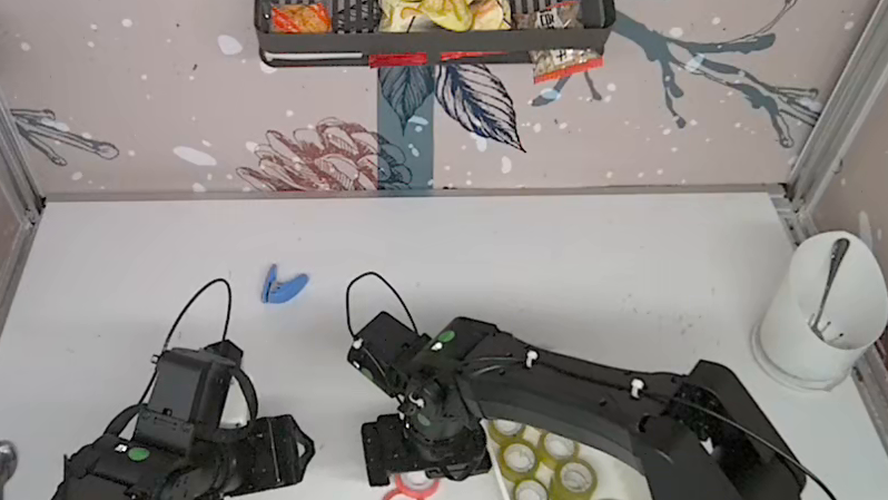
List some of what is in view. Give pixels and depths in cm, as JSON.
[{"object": "metal spoon", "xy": [1, 458], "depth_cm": 93.3}, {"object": "white utensil holder", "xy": [831, 305], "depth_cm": 96.8}, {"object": "blue tape cutter", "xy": [276, 291], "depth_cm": 109.4}]
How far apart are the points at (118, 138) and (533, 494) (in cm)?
76.6
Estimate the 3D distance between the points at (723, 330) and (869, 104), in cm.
37.5
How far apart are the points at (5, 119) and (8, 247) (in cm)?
19.4
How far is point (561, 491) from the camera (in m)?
0.90
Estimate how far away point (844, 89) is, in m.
1.12
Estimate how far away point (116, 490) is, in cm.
57.9
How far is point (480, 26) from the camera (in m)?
0.90
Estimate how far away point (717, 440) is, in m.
0.59
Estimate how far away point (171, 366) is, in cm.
66.4
